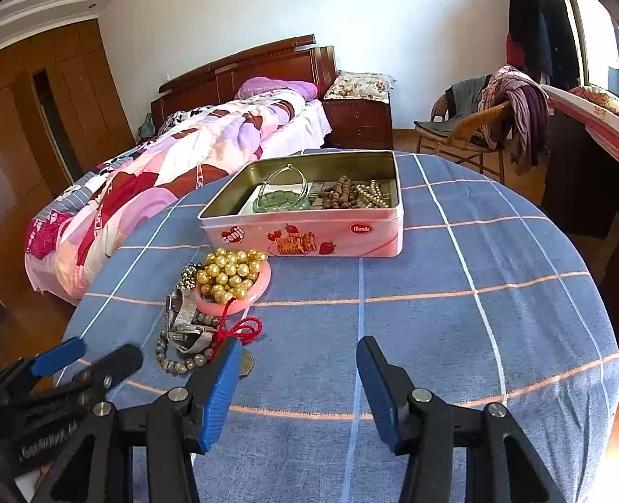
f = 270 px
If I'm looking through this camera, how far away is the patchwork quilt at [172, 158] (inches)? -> About 33.0 inches from the camera.
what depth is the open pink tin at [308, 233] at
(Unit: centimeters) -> Looks like 23.4 centimeters.
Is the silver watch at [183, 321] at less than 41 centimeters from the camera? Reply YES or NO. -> YES
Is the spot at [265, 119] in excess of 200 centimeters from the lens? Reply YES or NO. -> NO
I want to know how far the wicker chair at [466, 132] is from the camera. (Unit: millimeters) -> I'd estimate 901 millimeters.
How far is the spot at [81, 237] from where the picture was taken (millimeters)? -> Its depth is about 700 millimeters.
